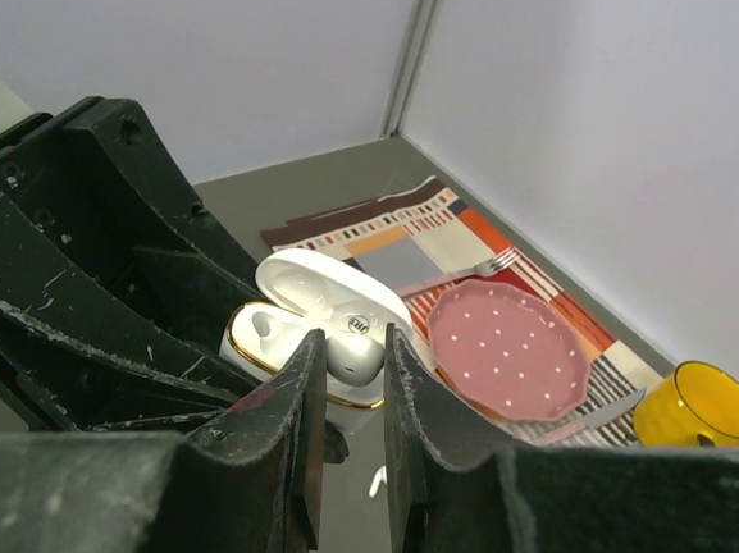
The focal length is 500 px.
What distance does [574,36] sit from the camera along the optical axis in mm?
642

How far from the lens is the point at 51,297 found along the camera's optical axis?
122 mm

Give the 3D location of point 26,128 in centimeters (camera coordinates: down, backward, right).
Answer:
(-4.3, -14.3, -9.9)

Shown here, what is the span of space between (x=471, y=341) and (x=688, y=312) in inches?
11.84

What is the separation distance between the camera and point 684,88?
0.567 m

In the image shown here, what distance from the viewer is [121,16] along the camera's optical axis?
53.8cm

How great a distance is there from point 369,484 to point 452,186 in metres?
0.521

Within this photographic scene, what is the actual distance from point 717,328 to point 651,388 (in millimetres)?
122

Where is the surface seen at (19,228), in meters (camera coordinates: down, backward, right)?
(-0.012, -0.119, -0.084)

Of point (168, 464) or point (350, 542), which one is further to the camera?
point (350, 542)

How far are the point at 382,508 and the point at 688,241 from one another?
0.490 meters

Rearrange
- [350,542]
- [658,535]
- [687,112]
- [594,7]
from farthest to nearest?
1. [594,7]
2. [687,112]
3. [350,542]
4. [658,535]

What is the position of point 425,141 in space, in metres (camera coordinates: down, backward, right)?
(-0.243, -0.899, 0.101)

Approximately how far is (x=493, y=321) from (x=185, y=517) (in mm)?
602

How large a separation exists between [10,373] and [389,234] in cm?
58.2

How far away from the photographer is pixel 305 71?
736 millimetres

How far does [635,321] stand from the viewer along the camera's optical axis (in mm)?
705

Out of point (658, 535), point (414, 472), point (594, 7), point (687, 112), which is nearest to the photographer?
point (658, 535)

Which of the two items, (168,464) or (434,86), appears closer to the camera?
(168,464)

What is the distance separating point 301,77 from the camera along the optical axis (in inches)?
29.11

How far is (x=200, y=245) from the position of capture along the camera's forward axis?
0.160 metres

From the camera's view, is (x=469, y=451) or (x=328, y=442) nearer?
(x=469, y=451)

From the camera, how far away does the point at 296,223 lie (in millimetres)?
673
